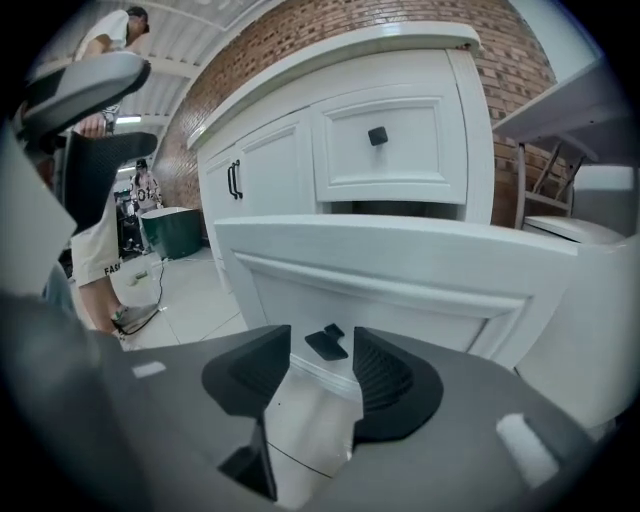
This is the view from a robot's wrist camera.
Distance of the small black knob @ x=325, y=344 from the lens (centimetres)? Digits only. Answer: 11.7
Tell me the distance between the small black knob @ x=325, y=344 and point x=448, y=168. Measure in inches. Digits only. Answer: 11.9
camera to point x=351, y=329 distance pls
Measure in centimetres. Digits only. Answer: 11.5
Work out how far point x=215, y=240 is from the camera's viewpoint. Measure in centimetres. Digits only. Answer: 64.1
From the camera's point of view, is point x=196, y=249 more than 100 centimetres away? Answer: Yes
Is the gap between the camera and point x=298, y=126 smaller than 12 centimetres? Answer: No
